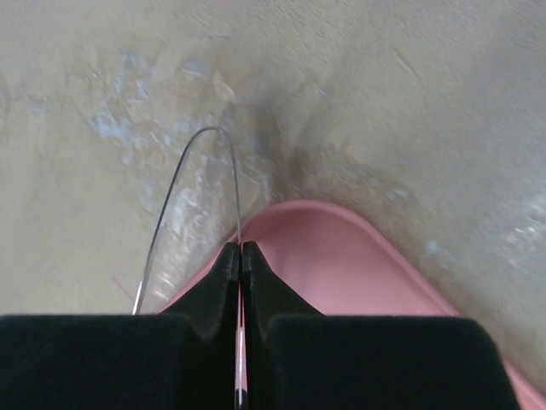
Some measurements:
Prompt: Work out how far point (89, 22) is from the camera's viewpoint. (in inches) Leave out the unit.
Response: 6.2

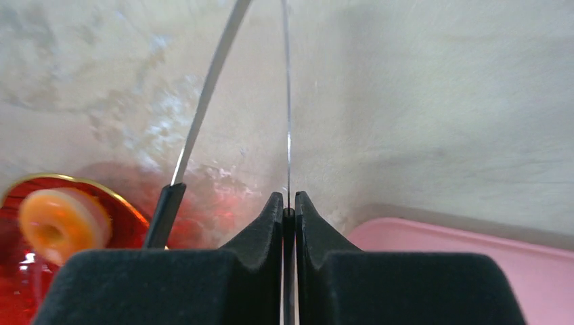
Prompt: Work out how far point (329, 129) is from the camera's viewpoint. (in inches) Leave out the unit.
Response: 8.1

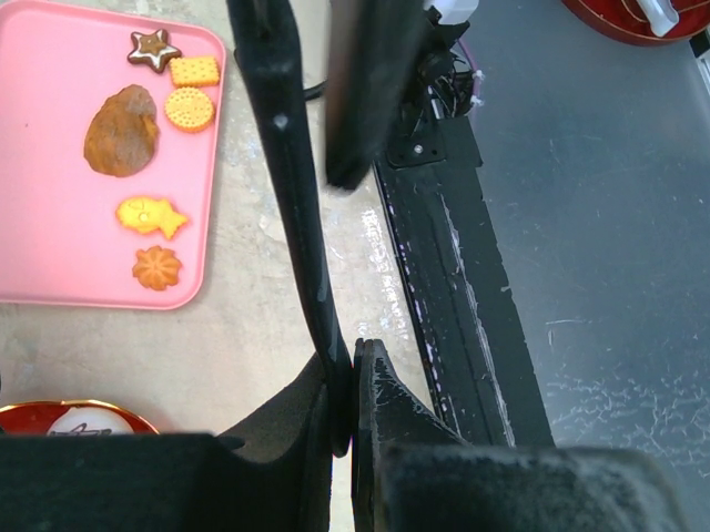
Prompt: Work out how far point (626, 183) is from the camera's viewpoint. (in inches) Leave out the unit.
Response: 23.2

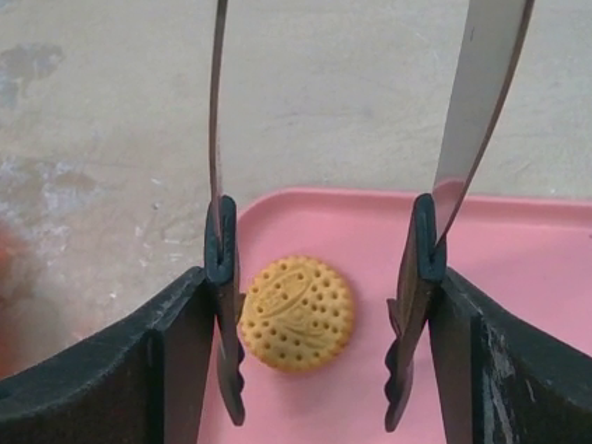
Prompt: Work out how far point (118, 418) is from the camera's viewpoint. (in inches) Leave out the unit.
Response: 3.2

